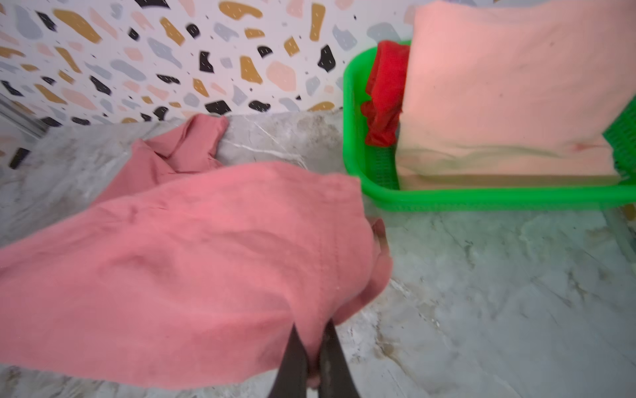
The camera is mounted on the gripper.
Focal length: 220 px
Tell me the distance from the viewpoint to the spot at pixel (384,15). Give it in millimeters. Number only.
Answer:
330
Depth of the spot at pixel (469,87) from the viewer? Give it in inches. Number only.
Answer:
8.8
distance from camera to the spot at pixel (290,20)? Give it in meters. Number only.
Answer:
0.350
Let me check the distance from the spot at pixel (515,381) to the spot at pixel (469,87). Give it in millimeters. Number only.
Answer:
280
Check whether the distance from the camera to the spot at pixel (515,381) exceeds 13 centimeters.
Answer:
yes
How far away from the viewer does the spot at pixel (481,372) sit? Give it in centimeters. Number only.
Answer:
23.0
